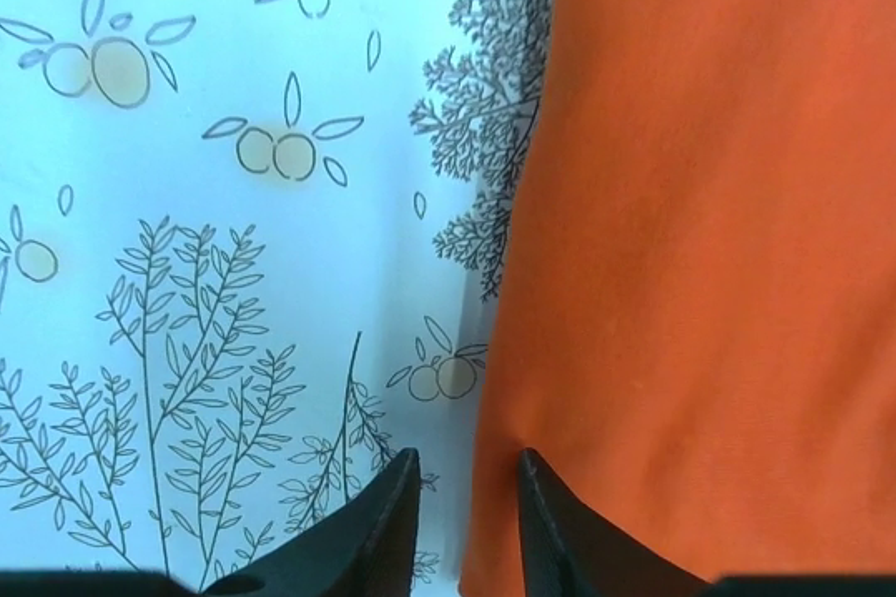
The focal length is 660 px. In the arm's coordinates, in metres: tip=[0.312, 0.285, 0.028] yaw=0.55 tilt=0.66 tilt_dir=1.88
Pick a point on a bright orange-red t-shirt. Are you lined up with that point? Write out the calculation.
Bright orange-red t-shirt: at (747, 346)
Spot straight below the gripper: (457, 444)
Error right in the picture: about 0.068 m
Error up in the picture: about 0.024 m
Picture right, in the arm's axes = (cos(yaw), sin(yaw)) = (cos(0.55), sin(0.55)) = (0.853, 0.523)
Picture up, in the arm's axes = (-sin(yaw), cos(yaw)) = (-0.523, 0.853)
Move = error right * picture right + error up * picture up = 0.068 * (0.853, 0.523) + 0.024 * (-0.523, 0.853) = (0.045, 0.056) m
New position = tip + move = (0.312, 0.285) + (0.045, 0.056) = (0.357, 0.341) m
Distance to move = sqrt(0.045^2 + 0.056^2) = 0.072 m
Lined up (within 0.02 m)? 0.072 >= 0.02, so no
